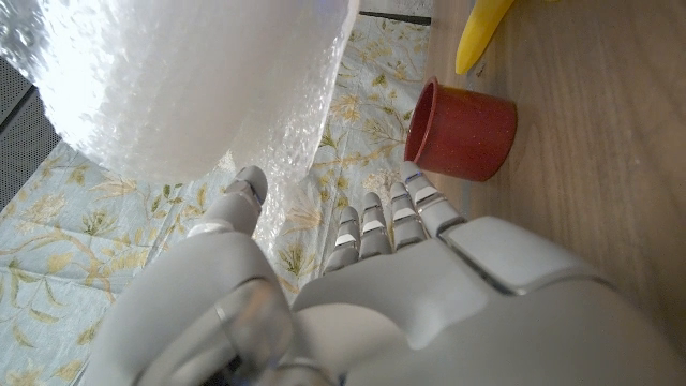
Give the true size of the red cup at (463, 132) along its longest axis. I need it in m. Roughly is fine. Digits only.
0.11

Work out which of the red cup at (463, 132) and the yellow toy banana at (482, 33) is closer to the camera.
red cup

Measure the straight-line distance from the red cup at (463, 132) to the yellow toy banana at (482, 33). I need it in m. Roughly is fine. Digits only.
0.17

